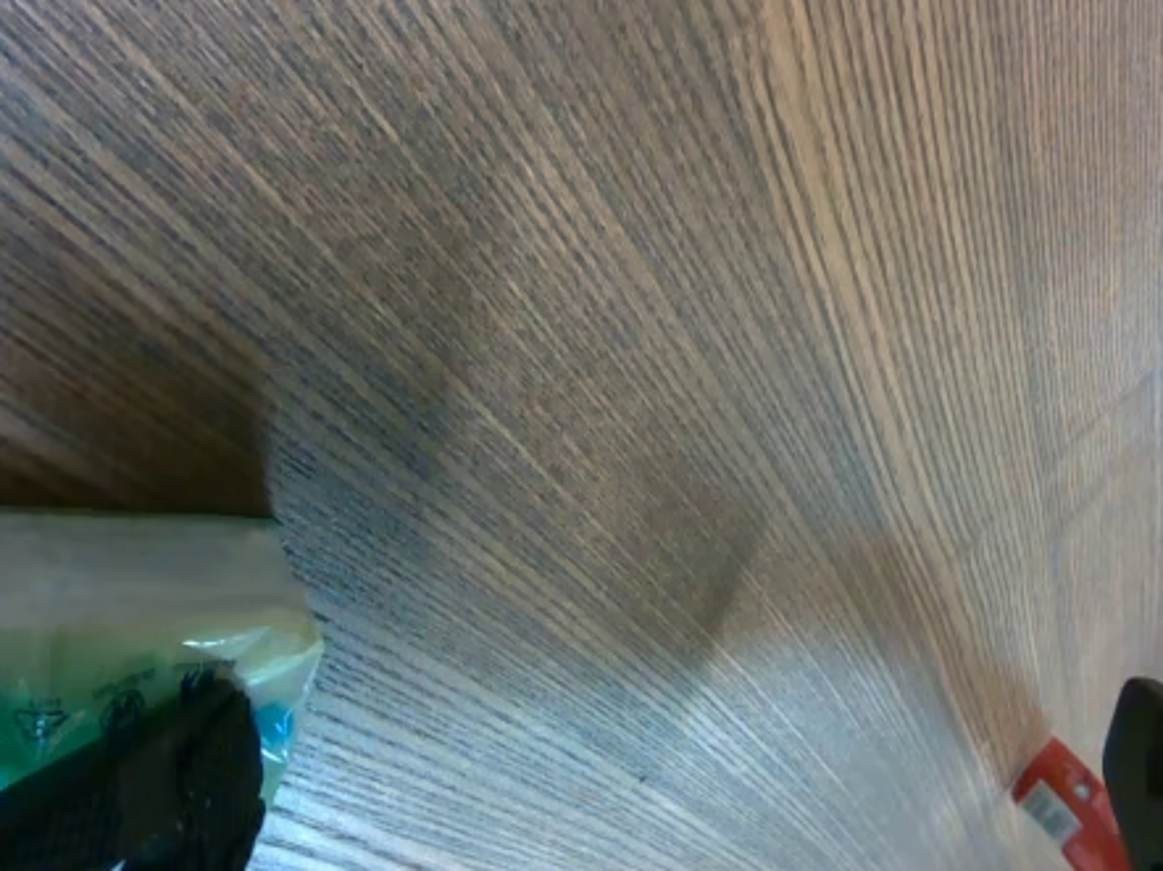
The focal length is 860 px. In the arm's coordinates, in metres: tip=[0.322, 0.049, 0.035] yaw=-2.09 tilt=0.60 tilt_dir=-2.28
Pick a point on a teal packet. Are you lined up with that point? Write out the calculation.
Teal packet: at (35, 622)
Spot straight below the gripper: (492, 497)
Offset right in the picture ≈ -0.053 m
Offset up in the picture ≈ 0.019 m (measured in the arm's xy plane; from this camera angle, the point appears below the landing spot)
Picture right, in the arm's axes = (cos(yaw), sin(yaw)) = (cos(-2.09), sin(-2.09)) = (-0.496, -0.868)
Picture up, in the arm's axes = (-sin(yaw), cos(yaw)) = (0.868, -0.496)
Move = offset right * picture right + offset up * picture up = -0.053 * (-0.496, -0.868) + 0.019 * (0.868, -0.496) = (0.043, 0.037) m
New position = tip + move = (0.322, 0.049) + (0.043, 0.037) = (0.365, 0.086) m
Length of the move = sqrt(0.043^2 + 0.037^2) = 0.057 m
Lined up (within 0.02 m)? 0.057 >= 0.02, so no
